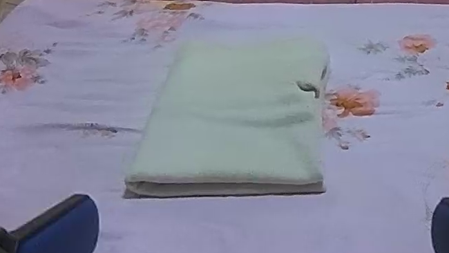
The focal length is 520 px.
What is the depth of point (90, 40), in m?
0.813
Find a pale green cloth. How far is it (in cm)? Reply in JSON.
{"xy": [236, 120], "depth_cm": 52.3}
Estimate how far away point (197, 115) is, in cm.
53.6
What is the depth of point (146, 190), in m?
0.469
